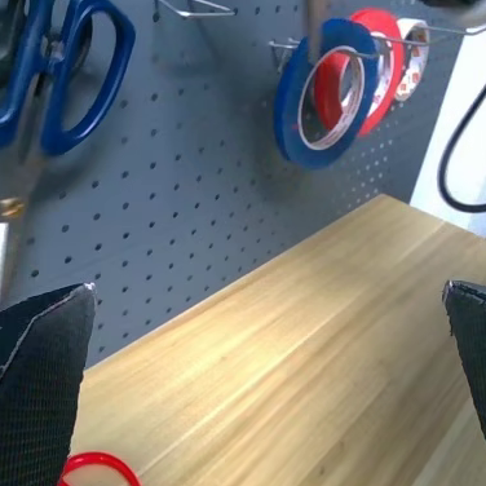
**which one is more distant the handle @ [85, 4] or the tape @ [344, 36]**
The tape is the more distant one.

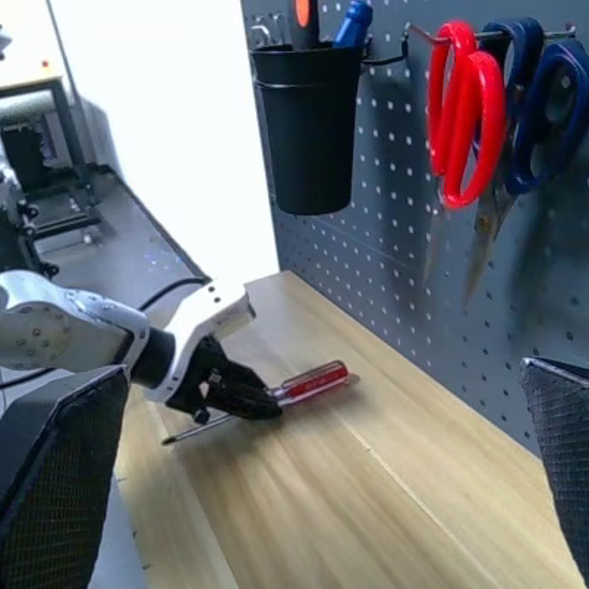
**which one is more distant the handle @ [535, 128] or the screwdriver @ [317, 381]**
The screwdriver is the more distant one.

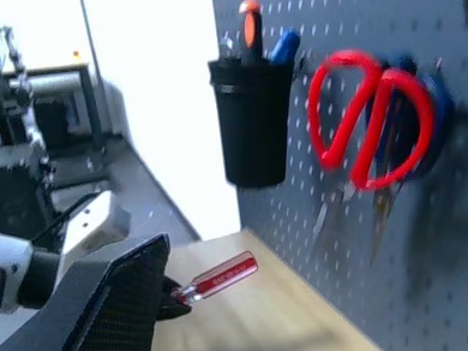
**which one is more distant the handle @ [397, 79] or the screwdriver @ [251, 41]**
The screwdriver is the more distant one.

